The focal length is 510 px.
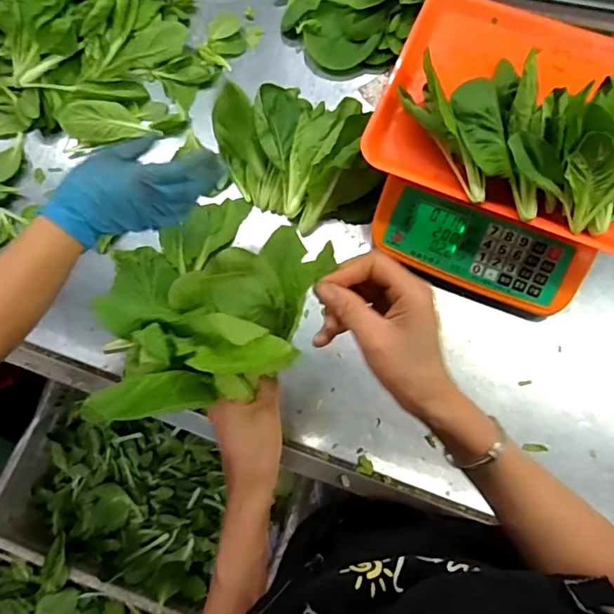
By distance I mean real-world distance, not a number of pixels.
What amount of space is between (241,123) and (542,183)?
1.070ft

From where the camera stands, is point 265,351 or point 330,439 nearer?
point 265,351

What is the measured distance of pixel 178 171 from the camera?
1.647ft

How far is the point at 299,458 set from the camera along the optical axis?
552mm

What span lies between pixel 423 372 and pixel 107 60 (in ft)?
1.98

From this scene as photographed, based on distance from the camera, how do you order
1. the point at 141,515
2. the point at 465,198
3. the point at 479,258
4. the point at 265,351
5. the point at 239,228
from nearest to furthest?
the point at 265,351 → the point at 465,198 → the point at 479,258 → the point at 239,228 → the point at 141,515

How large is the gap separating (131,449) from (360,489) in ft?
2.31

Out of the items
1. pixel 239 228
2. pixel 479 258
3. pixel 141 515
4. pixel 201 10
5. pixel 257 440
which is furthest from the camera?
pixel 141 515

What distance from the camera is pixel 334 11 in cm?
67.6

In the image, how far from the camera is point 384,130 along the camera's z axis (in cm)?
51.9

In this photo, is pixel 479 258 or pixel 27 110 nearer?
pixel 479 258

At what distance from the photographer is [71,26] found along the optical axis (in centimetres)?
64.7

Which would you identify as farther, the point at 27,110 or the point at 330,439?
the point at 27,110

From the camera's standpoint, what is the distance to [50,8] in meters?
0.61

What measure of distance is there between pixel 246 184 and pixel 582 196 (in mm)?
372

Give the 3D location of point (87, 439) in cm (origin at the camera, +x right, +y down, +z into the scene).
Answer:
(-46.5, 28.4, 115.1)

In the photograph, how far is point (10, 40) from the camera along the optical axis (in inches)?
25.81

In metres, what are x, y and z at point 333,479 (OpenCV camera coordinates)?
(0.030, 0.177, 0.530)

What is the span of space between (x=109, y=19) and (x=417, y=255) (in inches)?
19.63

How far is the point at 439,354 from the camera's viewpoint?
1.132ft

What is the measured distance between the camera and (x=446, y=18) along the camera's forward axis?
539 mm

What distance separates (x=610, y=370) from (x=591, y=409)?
5.2cm

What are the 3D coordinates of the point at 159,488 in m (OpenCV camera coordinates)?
(-0.292, 0.366, 1.073)
